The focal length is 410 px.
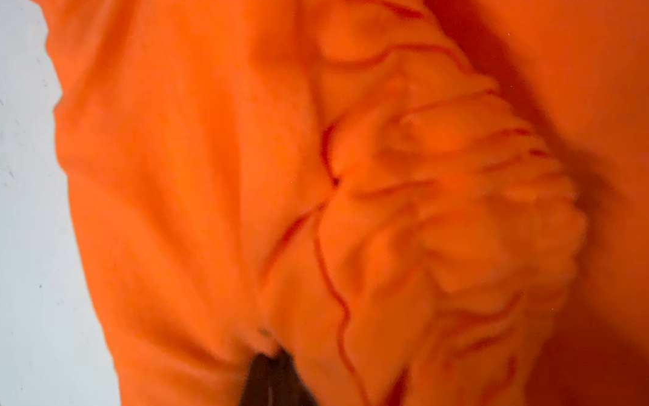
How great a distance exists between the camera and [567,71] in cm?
6.9

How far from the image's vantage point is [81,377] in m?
0.131

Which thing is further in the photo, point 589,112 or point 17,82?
point 17,82

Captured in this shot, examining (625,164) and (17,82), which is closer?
(625,164)

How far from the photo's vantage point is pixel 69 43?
0.088m

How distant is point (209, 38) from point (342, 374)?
5.6cm

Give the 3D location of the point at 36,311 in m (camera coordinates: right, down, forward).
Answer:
(-0.100, 0.035, 0.134)

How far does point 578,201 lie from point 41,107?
0.459 feet

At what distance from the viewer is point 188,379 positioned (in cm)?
8.4

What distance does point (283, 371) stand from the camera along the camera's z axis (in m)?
0.076

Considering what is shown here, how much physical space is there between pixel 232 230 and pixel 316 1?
4.0cm

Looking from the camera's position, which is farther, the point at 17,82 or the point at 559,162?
the point at 17,82

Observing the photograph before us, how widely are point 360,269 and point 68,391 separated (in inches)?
4.81

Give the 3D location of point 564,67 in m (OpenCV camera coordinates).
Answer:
(0.038, -0.020, 0.068)

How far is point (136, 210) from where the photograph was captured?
3.20 inches

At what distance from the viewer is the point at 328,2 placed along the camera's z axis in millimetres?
61

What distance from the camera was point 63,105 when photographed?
8.7 cm
